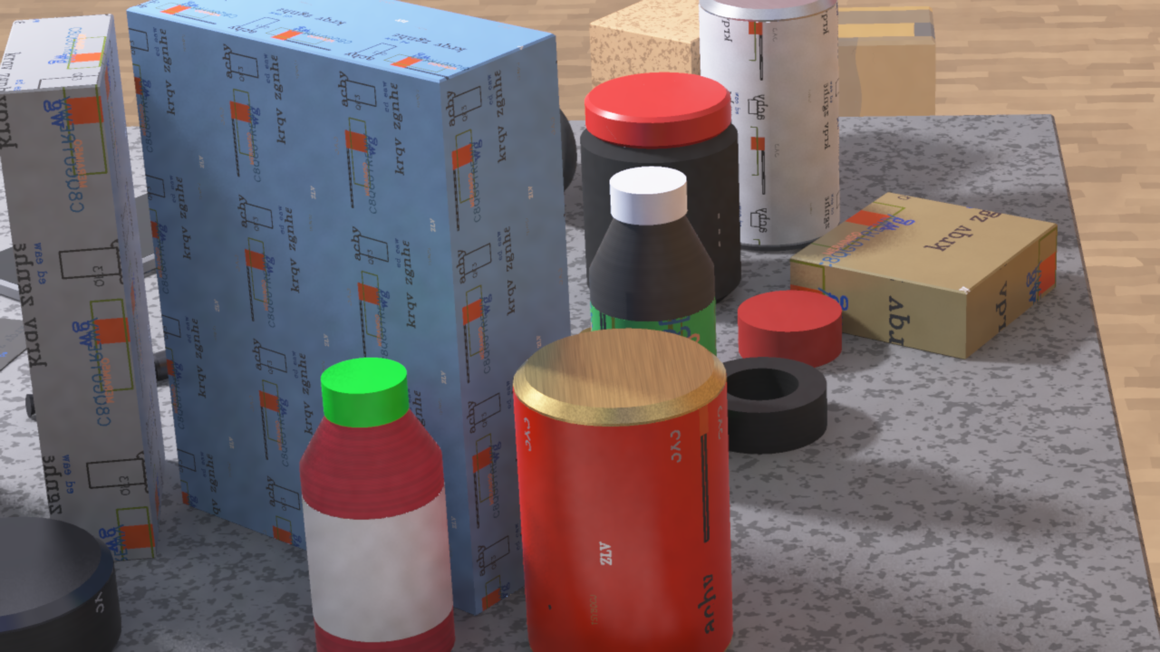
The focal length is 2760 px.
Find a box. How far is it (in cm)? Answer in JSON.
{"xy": [930, 273], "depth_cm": 121.9}
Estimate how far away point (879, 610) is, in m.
1.01
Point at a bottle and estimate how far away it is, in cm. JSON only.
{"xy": [375, 518], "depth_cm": 96.0}
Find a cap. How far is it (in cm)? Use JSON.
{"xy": [790, 327], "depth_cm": 120.6}
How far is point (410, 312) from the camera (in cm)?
98.8
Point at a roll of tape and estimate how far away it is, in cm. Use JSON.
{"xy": [774, 405], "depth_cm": 113.4}
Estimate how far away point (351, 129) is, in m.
0.97
